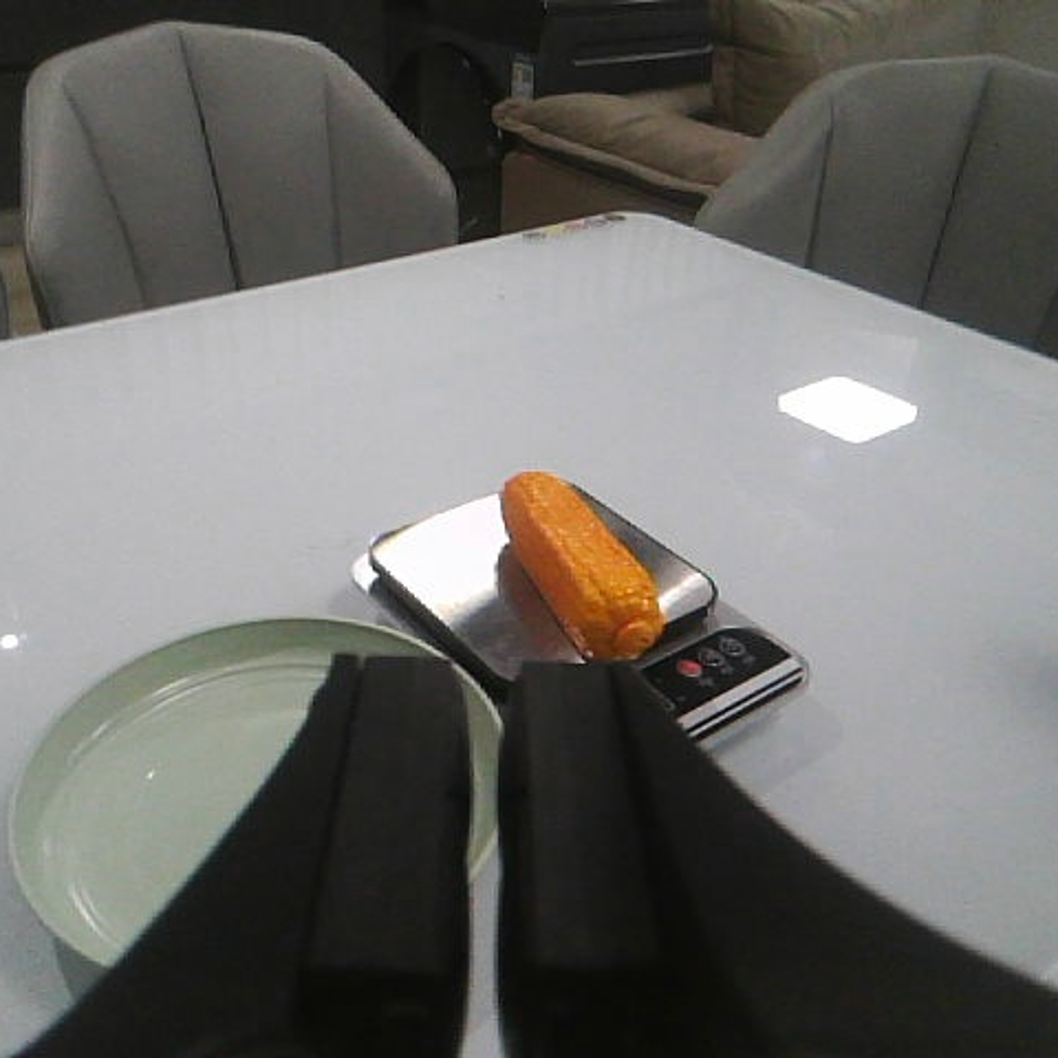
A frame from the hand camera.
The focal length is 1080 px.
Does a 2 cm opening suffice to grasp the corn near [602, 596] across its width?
no
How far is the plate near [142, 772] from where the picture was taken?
roughly 0.46 m
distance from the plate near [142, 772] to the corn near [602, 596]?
roughly 0.21 m
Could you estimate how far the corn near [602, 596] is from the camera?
roughly 0.47 m
